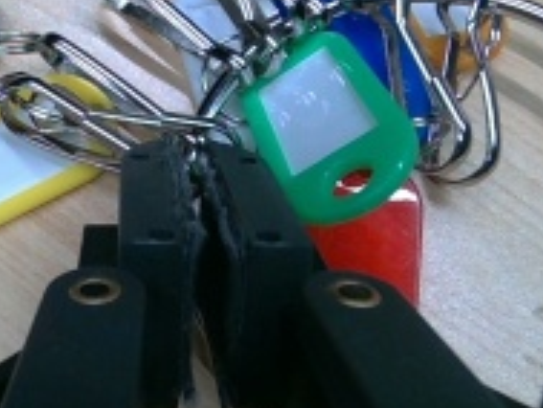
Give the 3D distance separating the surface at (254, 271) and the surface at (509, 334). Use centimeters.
around 6.4 centimeters
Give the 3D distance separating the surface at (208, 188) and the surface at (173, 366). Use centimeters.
around 2.6 centimeters
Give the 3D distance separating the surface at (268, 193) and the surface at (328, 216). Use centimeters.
around 2.6 centimeters
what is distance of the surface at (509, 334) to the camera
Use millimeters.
around 121 millimeters
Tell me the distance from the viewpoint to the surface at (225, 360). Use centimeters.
around 8.1 centimeters
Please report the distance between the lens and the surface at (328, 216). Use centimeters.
around 10.8 centimeters
